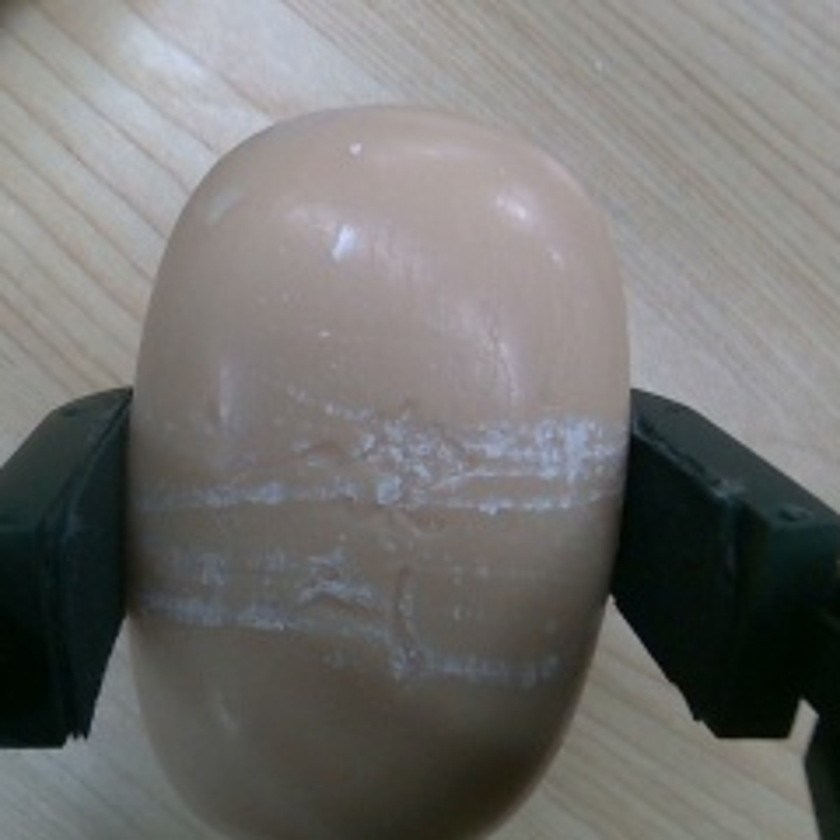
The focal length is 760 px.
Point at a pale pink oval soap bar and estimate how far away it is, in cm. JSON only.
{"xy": [386, 393], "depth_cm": 7.8}
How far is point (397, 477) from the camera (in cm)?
7.8
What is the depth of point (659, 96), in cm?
14.4
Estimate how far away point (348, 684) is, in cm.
8.0
